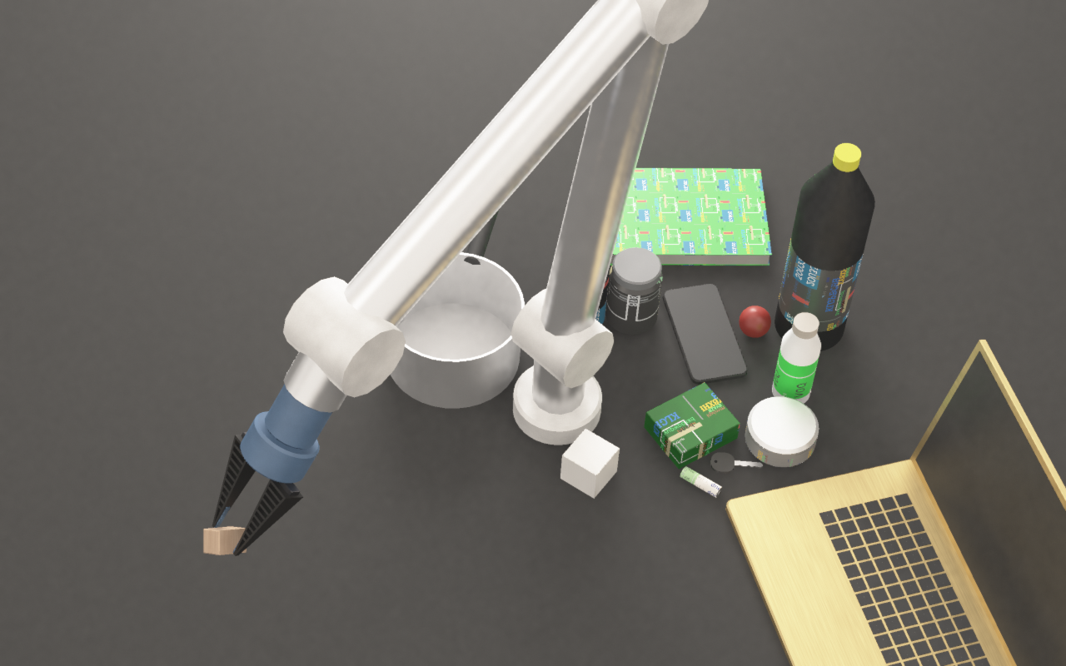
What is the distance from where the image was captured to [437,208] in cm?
200.8

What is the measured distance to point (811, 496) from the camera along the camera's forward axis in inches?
95.86

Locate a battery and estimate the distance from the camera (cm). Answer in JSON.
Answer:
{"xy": [700, 481], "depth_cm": 244.1}

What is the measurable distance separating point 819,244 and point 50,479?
93.9cm

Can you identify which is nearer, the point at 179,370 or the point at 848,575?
the point at 848,575

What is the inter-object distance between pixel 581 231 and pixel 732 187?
20.64 inches

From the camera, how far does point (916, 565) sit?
237.9 cm

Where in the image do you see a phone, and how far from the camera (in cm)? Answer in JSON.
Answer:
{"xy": [704, 334], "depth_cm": 258.7}

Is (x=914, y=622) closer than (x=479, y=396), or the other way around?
(x=914, y=622)

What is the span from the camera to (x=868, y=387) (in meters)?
2.56

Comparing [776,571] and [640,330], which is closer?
[776,571]

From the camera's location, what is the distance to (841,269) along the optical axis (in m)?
2.47

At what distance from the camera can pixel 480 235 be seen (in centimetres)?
255.4

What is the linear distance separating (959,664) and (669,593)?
33.1 cm

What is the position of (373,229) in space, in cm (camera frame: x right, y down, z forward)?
(-20.6, -13.4, 268.6)

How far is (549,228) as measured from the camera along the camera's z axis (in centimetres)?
269.9

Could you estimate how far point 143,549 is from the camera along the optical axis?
2369mm

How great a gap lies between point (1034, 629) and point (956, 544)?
168mm

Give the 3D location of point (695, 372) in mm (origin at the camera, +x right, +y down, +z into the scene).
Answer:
(200, 48, 2549)
